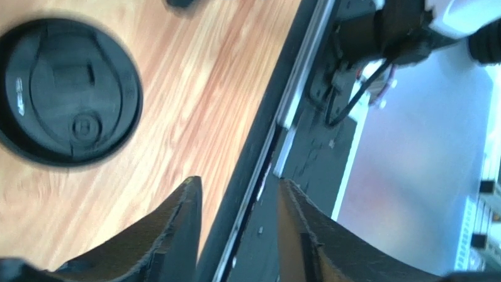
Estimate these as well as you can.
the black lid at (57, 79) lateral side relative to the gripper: left
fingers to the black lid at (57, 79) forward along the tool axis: 8 centimetres
